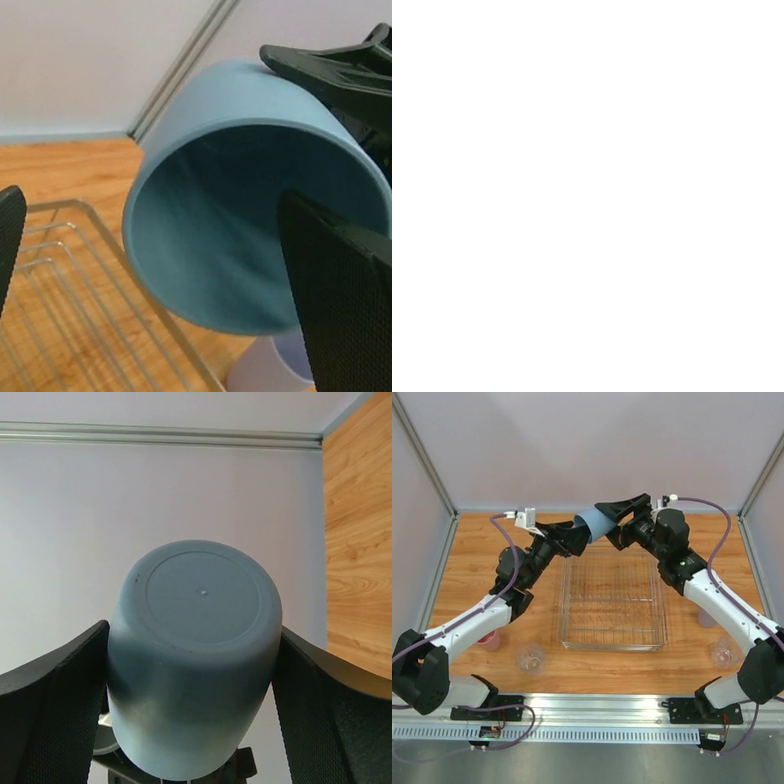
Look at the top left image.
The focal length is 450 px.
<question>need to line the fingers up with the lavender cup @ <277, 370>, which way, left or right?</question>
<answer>That's right.</answer>
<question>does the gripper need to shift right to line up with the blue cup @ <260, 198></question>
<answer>Yes.</answer>
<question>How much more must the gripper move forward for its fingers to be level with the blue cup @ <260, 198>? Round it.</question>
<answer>Approx. 2 centimeters.</answer>
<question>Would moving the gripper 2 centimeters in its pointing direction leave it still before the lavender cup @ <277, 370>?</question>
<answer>Yes.</answer>
